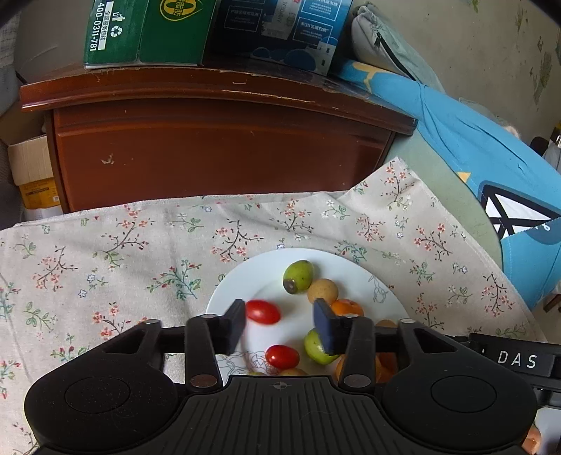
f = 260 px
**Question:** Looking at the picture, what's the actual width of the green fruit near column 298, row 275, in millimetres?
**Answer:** 29 mm.

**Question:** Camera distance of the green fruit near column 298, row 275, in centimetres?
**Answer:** 23.7 cm.

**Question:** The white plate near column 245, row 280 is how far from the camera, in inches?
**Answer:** 9.4 in.

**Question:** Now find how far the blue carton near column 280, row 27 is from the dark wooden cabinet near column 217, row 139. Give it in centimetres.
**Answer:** 30.5 cm.

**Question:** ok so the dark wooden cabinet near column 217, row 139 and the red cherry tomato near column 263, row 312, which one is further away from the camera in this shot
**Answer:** The dark wooden cabinet.

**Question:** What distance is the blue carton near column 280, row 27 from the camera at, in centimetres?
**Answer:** 35.8 cm.

